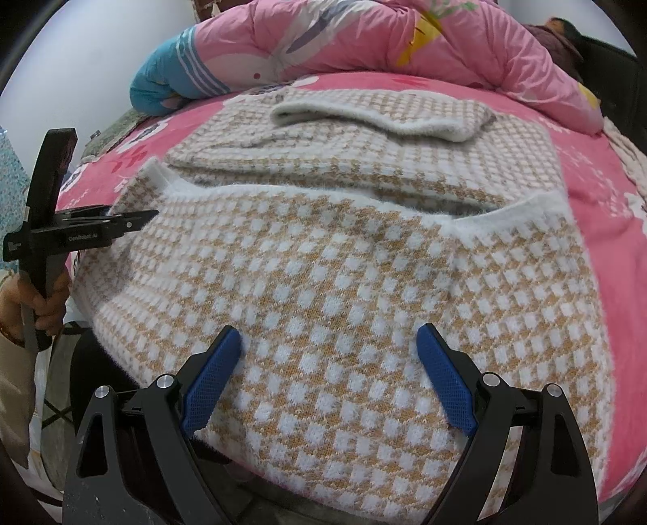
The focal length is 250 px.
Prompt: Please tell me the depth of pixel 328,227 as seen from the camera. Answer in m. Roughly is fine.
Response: 0.13 m.

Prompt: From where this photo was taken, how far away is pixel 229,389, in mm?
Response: 94 mm.

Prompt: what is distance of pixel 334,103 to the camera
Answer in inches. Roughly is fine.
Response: 8 in.

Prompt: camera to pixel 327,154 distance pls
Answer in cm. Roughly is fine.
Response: 16 cm.

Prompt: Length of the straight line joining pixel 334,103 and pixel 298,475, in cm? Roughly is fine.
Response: 27 cm.

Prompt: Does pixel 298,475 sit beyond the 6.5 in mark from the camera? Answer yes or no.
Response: No.

